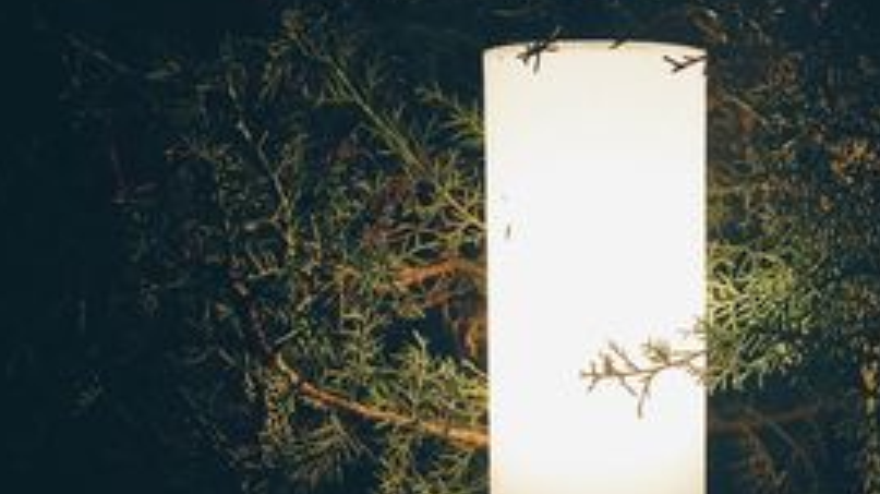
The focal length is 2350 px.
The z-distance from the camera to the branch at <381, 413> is 4.5 feet.
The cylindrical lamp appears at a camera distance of 4.0 feet.
